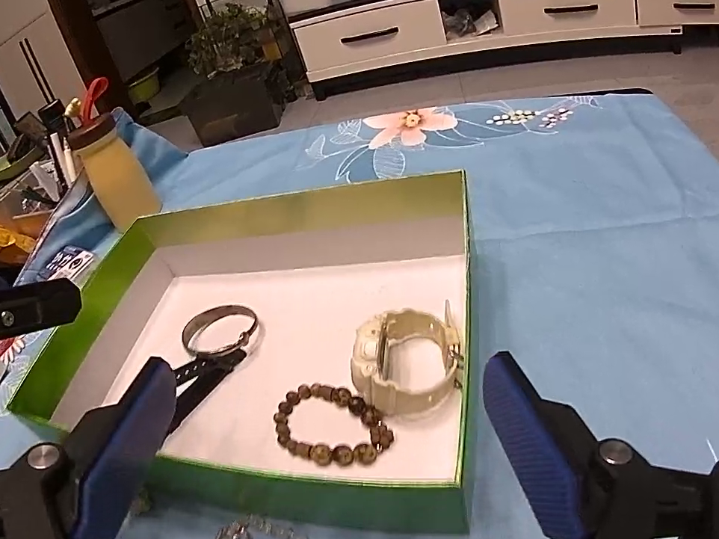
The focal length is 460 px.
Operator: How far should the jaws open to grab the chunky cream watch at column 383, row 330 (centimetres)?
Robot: Somewhere near 6.1 centimetres.
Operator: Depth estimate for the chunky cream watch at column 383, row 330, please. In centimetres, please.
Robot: That's 25.1 centimetres.
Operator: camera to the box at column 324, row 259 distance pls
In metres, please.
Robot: Somewhere near 0.359 metres.
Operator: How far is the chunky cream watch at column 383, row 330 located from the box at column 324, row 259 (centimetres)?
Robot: About 11.8 centimetres.
